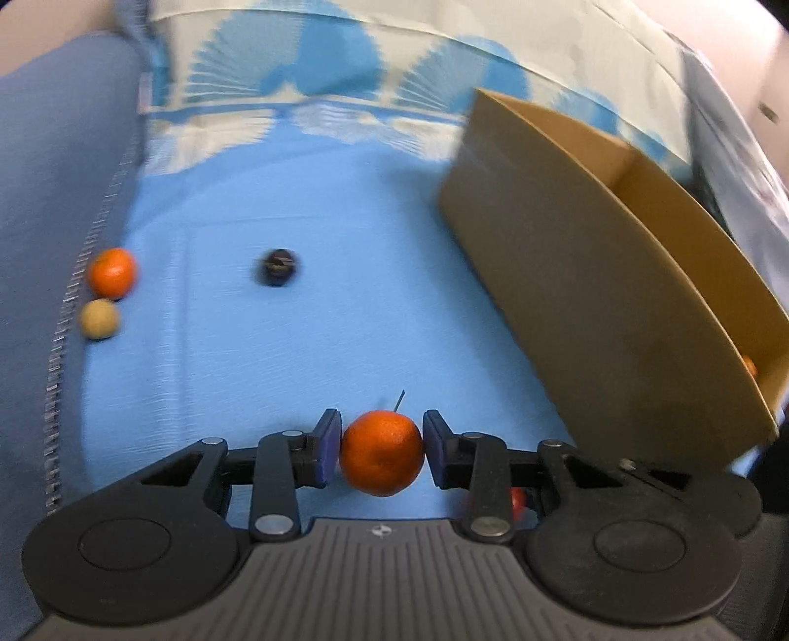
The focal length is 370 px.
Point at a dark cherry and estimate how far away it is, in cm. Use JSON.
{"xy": [279, 266], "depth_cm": 24.0}
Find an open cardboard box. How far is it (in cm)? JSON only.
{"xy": [617, 305], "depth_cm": 18.6}
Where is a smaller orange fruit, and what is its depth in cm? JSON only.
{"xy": [112, 272], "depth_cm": 20.3}
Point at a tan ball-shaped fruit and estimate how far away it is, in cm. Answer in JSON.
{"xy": [100, 319], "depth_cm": 18.6}
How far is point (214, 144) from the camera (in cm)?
36.5
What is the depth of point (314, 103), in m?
0.439
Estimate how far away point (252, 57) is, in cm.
35.5
